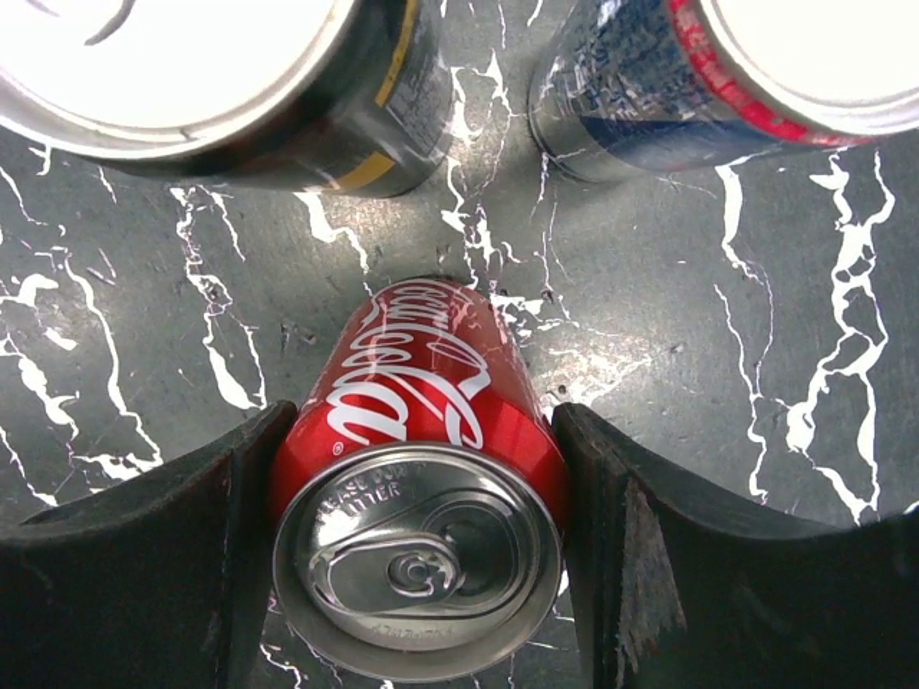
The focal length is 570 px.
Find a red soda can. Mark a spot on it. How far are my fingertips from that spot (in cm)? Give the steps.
Where the fingertips would meet: pixel (429, 413), depth ≈ 14.9 cm
Red soda can: pixel (420, 474), depth ≈ 9.6 cm
Ahead = object depth - fingertip depth = 9.6 - 14.9 = -5.3 cm
Right of the fingertips ≈ 0.1 cm
Down from the fingertips ≈ 0.4 cm
Total distance = √(ahead² + right² + down²) = √((-5.3)² + 0.1² + 0.4²) = 5.3 cm
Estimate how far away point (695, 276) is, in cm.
20.8
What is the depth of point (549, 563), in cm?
10.4
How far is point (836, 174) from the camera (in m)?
0.200
